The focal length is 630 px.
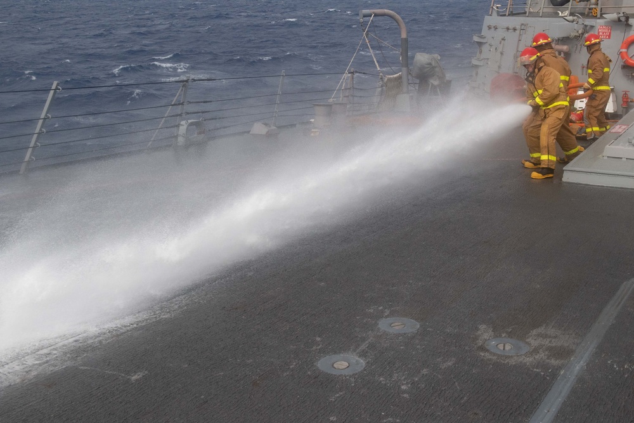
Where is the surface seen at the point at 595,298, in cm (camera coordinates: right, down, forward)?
(203, 63, 457)

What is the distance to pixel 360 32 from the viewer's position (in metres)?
62.0

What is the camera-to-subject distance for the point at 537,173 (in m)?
8.77

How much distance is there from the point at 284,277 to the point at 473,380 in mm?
1996

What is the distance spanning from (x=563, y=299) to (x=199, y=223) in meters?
3.66

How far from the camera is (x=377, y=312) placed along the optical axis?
171 inches

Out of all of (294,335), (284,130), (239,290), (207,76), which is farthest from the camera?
(207,76)

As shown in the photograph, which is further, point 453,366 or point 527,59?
point 527,59

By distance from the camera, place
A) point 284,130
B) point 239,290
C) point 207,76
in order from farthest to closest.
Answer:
point 207,76 > point 284,130 > point 239,290

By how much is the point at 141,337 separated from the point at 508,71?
42.8 ft

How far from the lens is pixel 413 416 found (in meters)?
3.14

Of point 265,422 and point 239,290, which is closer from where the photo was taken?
point 265,422

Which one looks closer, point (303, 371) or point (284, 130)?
point (303, 371)

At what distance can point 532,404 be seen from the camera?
321 cm

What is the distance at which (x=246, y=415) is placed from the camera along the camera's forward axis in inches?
125

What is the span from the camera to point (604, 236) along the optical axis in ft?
19.9

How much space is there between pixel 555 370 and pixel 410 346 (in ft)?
2.73

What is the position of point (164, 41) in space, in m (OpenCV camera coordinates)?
(-12.90, -14.38, 53.03)

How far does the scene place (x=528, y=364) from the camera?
143 inches

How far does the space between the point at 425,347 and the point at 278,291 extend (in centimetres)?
136

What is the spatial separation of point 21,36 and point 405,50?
47.1 meters

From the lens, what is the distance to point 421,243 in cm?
585

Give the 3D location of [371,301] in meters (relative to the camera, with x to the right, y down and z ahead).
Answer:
(0.39, 0.65, 4.53)
